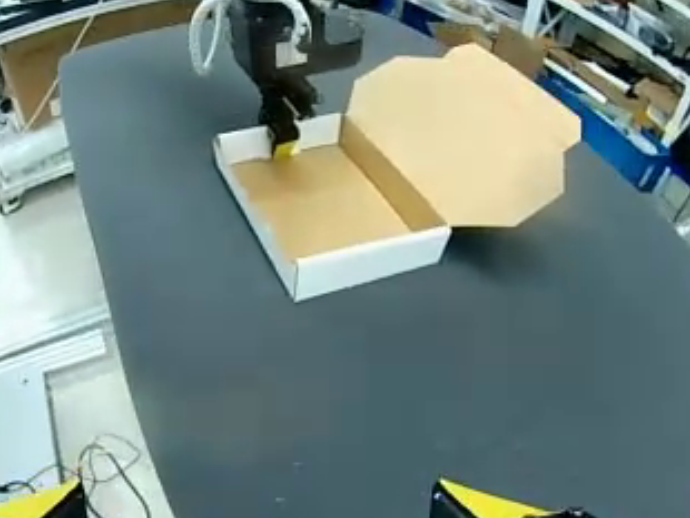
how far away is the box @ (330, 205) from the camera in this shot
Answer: I'd estimate 450 mm.
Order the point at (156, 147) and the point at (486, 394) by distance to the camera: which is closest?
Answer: I'd say the point at (486, 394).
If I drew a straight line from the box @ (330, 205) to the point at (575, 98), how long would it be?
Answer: Close to 2390 mm.
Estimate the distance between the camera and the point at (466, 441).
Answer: Around 298 mm.
